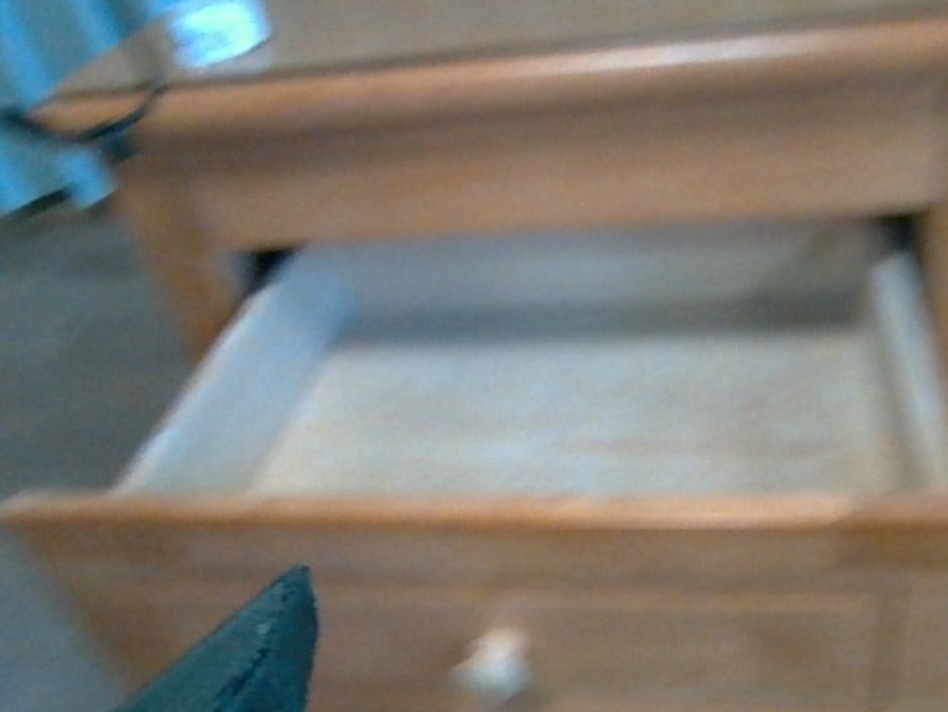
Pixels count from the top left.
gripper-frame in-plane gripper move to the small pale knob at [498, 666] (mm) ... 33 left; 195 down
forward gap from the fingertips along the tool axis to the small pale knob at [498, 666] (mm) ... 169
